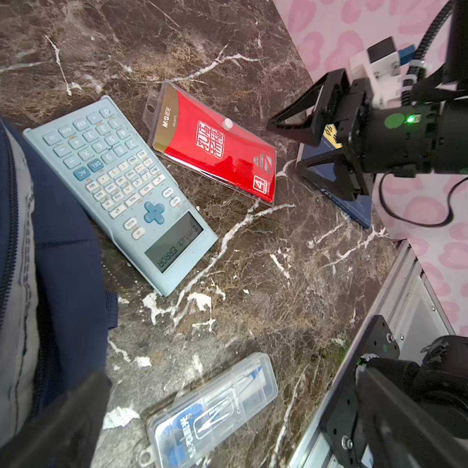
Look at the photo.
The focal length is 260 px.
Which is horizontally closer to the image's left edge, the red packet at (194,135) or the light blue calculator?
The light blue calculator
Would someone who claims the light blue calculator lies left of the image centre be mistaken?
No
